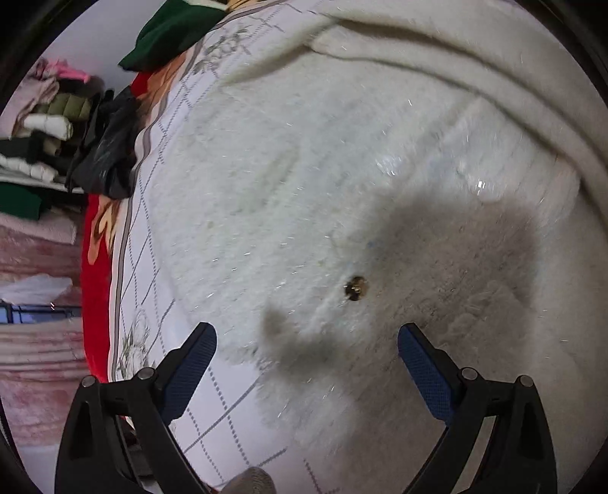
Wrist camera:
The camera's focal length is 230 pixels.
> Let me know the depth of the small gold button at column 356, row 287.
The camera sees the small gold button at column 356, row 287 at a depth of 113 mm.
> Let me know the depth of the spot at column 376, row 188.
The camera sees the spot at column 376, row 188 at a depth of 113 mm.
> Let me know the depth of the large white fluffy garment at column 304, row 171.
The camera sees the large white fluffy garment at column 304, row 171 at a depth of 131 mm.
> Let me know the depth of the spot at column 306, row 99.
The camera sees the spot at column 306, row 99 at a depth of 138 mm.
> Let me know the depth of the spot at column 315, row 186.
The camera sees the spot at column 315, row 186 at a depth of 127 mm.
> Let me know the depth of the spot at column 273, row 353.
The camera sees the spot at column 273, row 353 at a depth of 125 mm.
